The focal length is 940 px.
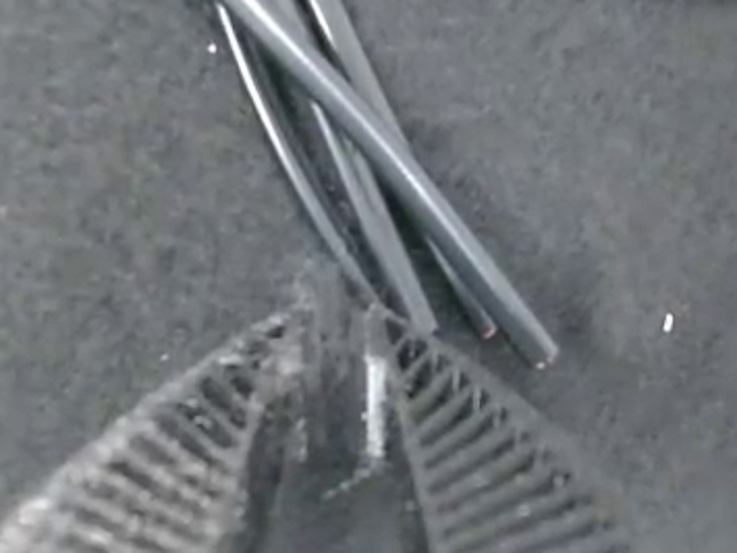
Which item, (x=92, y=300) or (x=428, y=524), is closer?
(x=428, y=524)

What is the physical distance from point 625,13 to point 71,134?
0.083 metres

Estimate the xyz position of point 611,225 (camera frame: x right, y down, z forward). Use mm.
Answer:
(37, -8, 141)

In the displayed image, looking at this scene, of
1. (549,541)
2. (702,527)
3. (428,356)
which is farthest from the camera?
(702,527)

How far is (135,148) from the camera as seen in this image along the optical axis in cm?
12.7

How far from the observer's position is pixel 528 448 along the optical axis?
0.334ft

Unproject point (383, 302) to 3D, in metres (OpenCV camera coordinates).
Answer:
(0.002, 0.004, 0.132)

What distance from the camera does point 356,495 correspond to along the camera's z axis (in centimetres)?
13.0

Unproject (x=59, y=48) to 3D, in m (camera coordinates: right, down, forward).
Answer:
(-0.041, -0.030, 0.124)

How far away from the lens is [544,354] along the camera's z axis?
134 mm

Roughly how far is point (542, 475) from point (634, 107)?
6.7 cm

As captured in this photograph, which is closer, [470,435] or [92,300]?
[470,435]

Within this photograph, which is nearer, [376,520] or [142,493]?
[142,493]

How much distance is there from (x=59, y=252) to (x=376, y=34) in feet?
0.173

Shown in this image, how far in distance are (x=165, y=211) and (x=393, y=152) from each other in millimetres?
32

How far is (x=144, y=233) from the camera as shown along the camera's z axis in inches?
5.02

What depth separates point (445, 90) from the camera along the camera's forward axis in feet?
0.443

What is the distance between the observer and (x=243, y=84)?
129 mm

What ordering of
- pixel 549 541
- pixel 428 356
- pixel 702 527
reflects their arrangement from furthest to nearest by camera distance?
1. pixel 702 527
2. pixel 428 356
3. pixel 549 541

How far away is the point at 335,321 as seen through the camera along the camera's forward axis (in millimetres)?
129

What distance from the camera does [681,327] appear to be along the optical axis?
144mm
